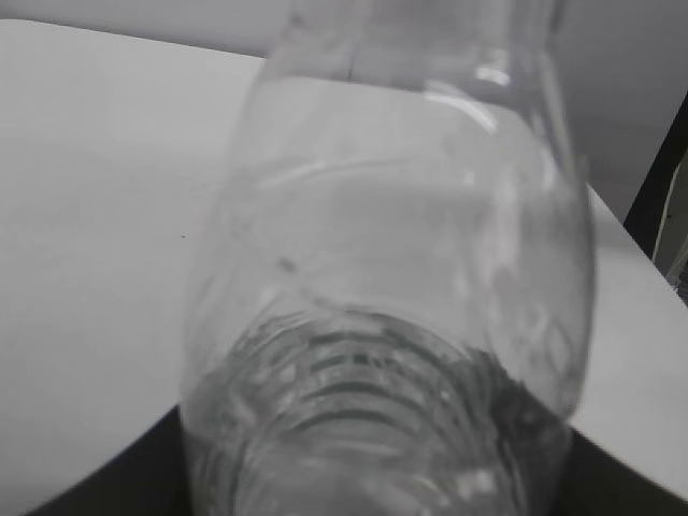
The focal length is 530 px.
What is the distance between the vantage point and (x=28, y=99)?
35.7 centimetres

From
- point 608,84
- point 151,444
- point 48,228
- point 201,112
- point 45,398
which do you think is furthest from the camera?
point 608,84

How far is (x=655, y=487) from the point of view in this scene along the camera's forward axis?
7.2 cm

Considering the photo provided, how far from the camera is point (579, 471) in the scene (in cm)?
7.5

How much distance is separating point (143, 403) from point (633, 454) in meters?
0.172

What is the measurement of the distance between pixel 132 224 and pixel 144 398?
0.111 meters

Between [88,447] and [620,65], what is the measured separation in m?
0.613

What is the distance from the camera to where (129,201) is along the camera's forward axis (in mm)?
278

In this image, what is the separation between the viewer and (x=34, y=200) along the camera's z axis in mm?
261

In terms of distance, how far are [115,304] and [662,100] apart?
2.026 feet

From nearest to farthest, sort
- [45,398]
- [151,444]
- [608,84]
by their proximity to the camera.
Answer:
[151,444] < [45,398] < [608,84]

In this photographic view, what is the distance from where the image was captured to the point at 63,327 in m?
0.196

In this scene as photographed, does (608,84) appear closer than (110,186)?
No

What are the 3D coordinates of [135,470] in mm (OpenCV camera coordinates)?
(-30, 33, 76)

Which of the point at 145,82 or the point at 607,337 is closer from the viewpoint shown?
the point at 607,337

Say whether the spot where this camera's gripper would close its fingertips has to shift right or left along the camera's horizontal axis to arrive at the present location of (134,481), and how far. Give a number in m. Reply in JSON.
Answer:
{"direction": "left", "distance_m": 0.032}

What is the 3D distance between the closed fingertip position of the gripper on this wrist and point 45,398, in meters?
0.110

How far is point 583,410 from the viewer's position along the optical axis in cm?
20.6

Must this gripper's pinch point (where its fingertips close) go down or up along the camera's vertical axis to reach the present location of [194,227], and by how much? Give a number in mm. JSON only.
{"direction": "up", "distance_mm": 42}

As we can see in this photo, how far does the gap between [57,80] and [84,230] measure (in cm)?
20.7

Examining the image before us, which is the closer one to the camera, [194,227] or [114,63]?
[194,227]

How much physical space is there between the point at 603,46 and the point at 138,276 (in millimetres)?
542

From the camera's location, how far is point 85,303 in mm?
208

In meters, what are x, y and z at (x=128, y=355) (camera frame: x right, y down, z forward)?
(-0.077, 0.041, 0.191)

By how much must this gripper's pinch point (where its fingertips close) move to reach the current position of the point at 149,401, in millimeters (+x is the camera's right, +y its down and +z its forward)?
(-67, 18, 56)

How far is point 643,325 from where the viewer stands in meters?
0.260

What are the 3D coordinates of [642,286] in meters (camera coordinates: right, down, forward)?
(0.163, 0.025, 0.292)
